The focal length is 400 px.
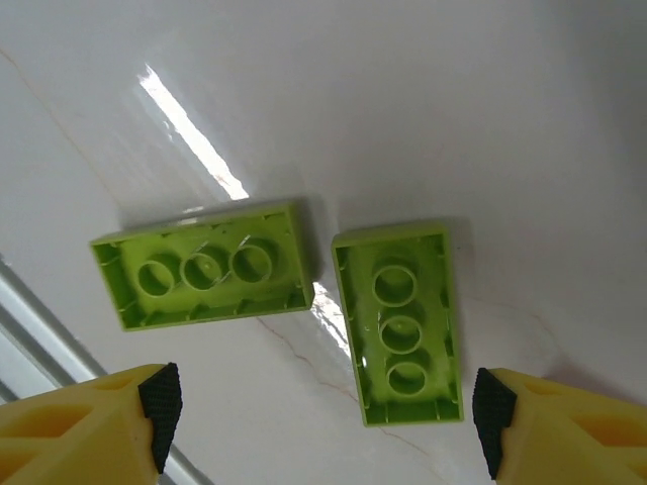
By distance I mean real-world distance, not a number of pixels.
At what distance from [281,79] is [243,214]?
0.039 m

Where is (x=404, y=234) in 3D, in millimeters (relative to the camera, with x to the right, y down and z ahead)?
(23, -2, 108)

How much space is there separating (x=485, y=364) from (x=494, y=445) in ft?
0.165

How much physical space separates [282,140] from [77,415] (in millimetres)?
83

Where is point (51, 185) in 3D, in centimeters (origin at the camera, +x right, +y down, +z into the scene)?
(-8.9, -1.9, 13.0)

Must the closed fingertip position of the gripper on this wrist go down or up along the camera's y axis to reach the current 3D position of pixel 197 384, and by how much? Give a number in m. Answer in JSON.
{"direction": "down", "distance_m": 0.020}

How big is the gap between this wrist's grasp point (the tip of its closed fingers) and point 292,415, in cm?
6.3

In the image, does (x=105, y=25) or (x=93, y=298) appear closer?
(x=105, y=25)

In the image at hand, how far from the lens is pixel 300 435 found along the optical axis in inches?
5.89

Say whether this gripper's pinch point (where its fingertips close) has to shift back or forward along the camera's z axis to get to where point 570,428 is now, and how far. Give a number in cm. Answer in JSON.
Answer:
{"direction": "back", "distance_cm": 3.1}

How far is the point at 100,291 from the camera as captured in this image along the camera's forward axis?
0.461 feet

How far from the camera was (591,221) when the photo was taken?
0.112 meters

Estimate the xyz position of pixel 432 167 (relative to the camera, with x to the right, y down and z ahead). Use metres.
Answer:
(0.031, -0.021, 0.113)

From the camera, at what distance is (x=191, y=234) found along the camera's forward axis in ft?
0.395

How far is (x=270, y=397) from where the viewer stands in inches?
5.74

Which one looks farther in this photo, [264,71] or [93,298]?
[93,298]

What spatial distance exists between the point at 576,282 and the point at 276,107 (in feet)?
0.338

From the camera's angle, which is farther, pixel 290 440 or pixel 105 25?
pixel 290 440

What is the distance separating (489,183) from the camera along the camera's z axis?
112 mm

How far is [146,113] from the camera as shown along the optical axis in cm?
11.8

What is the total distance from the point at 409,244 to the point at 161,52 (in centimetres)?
8.9

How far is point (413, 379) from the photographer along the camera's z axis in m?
0.127

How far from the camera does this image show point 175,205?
12.6 cm

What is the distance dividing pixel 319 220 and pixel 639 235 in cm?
9.2

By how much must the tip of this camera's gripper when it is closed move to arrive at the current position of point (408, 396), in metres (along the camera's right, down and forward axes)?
(0.026, 0.014, 0.029)
